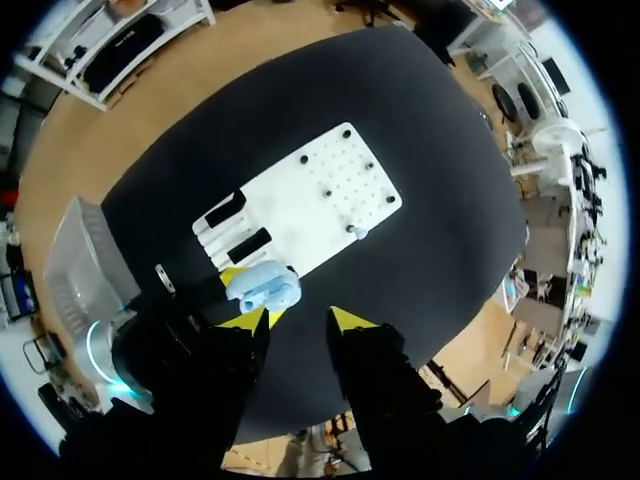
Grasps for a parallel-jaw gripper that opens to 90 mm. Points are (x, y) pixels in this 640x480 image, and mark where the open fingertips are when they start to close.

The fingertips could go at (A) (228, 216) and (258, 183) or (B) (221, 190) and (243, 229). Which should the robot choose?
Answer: B

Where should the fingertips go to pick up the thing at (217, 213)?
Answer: [[222, 199], [238, 223]]

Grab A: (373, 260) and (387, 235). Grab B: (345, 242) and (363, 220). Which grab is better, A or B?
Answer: B

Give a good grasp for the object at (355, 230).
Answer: [[345, 239], [362, 222]]

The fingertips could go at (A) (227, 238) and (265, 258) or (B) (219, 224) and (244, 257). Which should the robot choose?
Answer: A

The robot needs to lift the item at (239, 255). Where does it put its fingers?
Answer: [[243, 232], [260, 257]]

